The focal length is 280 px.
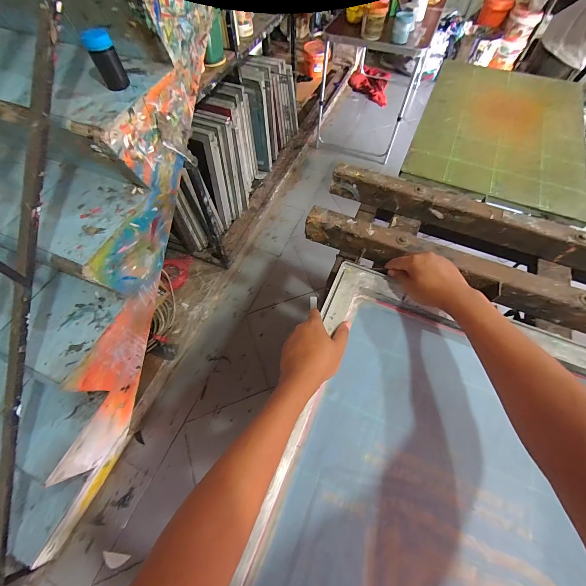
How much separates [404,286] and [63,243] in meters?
0.866

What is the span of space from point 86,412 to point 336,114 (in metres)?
2.639

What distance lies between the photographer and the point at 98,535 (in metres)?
1.051

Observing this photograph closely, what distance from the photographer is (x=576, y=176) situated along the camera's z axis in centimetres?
64.1

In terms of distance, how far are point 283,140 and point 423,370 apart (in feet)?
6.126

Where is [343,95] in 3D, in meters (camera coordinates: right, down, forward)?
(0.427, -1.669, 2.356)

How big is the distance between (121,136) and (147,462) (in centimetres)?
118.8

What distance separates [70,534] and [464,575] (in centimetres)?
135.5

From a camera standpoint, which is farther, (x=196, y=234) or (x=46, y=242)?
(x=196, y=234)

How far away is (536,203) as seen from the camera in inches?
23.47

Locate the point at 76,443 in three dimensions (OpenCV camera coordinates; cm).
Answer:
(-70.7, 49.1, 91.9)

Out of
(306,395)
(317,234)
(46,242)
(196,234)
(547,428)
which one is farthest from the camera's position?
(196,234)

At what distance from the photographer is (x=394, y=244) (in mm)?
492

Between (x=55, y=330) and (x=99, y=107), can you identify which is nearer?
(x=99, y=107)

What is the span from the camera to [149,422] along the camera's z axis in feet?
4.060

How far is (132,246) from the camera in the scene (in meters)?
0.862

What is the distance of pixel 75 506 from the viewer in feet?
3.279

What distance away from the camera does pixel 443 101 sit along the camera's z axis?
2.518 feet

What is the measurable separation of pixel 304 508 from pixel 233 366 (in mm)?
1072

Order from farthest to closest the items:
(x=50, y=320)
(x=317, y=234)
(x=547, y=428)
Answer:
(x=50, y=320)
(x=317, y=234)
(x=547, y=428)

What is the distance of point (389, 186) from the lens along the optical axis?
570 mm

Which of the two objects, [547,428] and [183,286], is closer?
[547,428]

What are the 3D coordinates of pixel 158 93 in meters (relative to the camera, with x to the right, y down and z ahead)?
(-0.364, -0.540, 0.756)
